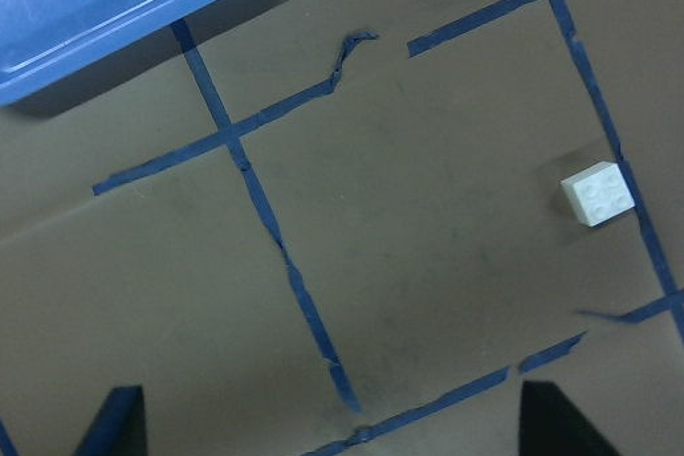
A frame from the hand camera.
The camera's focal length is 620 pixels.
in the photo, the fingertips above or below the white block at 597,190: below
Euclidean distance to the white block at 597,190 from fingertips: 317 mm
